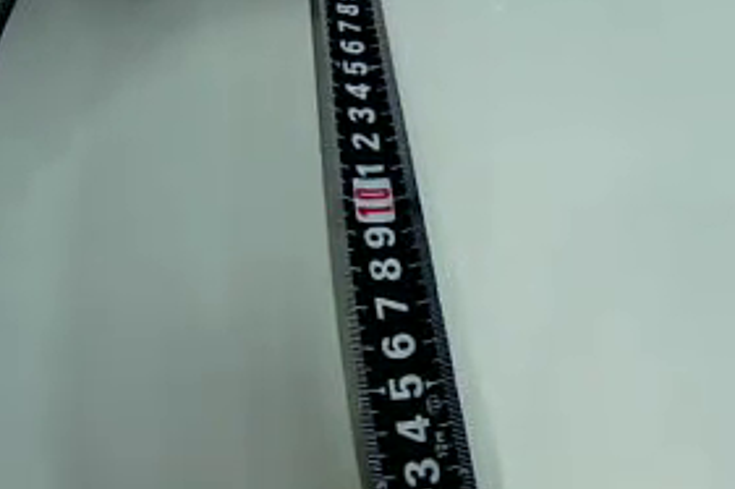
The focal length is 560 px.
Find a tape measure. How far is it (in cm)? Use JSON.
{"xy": [406, 411], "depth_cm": 12.1}
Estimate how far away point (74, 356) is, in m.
0.15
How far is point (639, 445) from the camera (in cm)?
13.3
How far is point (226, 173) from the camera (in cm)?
16.3
